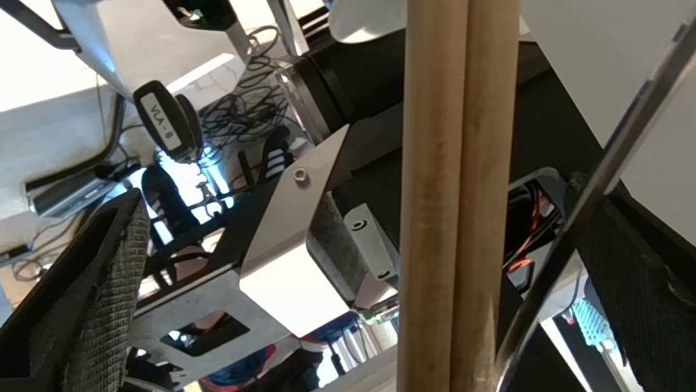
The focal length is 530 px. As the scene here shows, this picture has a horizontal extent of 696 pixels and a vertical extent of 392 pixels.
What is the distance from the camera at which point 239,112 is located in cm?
135.7

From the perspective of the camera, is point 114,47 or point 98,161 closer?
point 114,47

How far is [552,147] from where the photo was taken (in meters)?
0.330

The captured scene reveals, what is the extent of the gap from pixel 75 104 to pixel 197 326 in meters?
0.830

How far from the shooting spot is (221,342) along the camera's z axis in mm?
419

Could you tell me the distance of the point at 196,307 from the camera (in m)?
0.358

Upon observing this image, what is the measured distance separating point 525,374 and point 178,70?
547 mm

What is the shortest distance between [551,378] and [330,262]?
6.16 inches

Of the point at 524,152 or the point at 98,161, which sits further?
the point at 98,161

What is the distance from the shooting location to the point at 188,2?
0.594m

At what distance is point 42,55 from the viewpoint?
881 millimetres

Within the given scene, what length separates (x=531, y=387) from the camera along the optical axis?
0.874 ft

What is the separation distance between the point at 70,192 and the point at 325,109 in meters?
1.073

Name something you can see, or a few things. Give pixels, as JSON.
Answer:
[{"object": "thin spoon handle", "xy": [641, 129]}]

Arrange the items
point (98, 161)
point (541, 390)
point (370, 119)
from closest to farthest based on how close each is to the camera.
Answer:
1. point (541, 390)
2. point (370, 119)
3. point (98, 161)

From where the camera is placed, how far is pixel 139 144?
128.6 cm

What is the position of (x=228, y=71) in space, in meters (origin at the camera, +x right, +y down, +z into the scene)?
(-0.164, -0.167, 0.724)

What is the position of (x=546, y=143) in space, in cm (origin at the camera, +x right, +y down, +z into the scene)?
(11.8, -3.1, 33.2)
